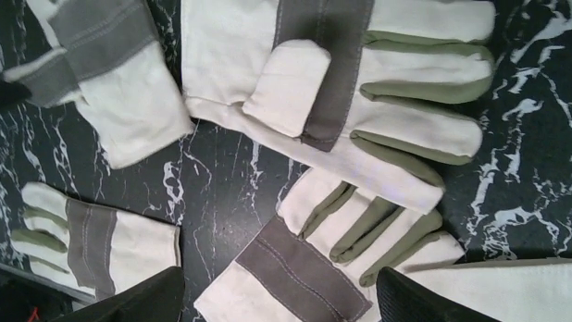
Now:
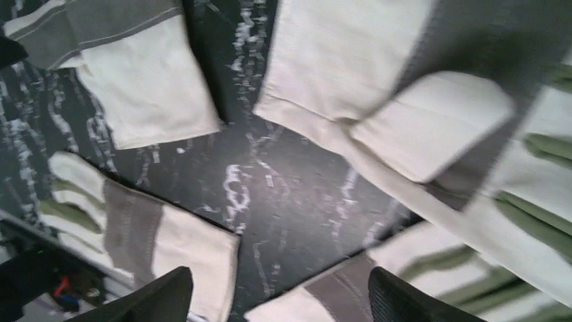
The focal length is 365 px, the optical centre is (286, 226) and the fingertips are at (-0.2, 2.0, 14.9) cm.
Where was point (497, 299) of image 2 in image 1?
[381, 228]
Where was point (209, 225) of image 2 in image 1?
[155, 222]
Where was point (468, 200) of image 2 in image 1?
[334, 143]
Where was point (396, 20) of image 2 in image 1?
[258, 24]
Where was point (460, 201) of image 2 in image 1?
[328, 145]
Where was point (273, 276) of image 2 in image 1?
[212, 260]
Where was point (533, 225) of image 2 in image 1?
[382, 151]
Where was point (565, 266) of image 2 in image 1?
[414, 180]
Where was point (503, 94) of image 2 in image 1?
[321, 48]
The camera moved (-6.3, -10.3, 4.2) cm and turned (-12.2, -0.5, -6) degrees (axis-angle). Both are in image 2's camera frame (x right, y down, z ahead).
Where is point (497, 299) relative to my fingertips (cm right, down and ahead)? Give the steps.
Match in image 1: (381, 228)
Lens distortion: small
Without the rotation = (381, 228) rotated by (12.2, 0.5, 6) degrees = (390, 160)
Parallax in y = 160 - 299 = -139 px
Pixels from centre = 160 - 226 = -66 px
Depth = (focal length · move down - pixels from centre · move ahead) / parallax = (365 · (-10.3) - (-66) · 4.2) / (-139) = (-3759.5 - (-277.2)) / (-139) = -3482.3 / (-139) = 25.1 cm
Right of the camera ≈ 14.7 cm
Down from the camera ≈ 5.1 cm
Offset = (right, down, depth) - fingertips = (14.7, 5.1, 25.1) - (-0.2, 2.0, 14.9) = (14.9, 3.1, 10.2) cm
Would closing now pinch that exact spot? no
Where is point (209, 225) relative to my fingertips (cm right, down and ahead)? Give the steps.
Match in image 1: (155, 222)
Lens distortion: small
Without the rotation = (155, 222) rotated by (12.2, 0.5, 6) degrees = (160, 129)
Parallax in y = 129 - 225 = -96 px
Pixels from centre = 129 - 226 = -97 px
Depth = (focal length · move down - pixels from centre · move ahead) / parallax = (365 · (-10.3) - (-97) · 4.2) / (-96) = (-3759.5 - (-407.4)) / (-96) = -3352.1 / (-96) = 34.9 cm
Right of the camera = (x - centre x) · depth / focal length = (209 - 286) · 34.9 / 365 = -7.4 cm
Down from the camera = (y - centre y) · depth / focal length = (225 - 226) · 34.9 / 365 = -0.1 cm
Offset = (right, down, depth) - fingertips = (-7.4, -0.1, 34.9) - (-0.2, 2.0, 14.9) = (-7.2, -2.1, 20.0) cm
Would closing now pinch that exact spot? no
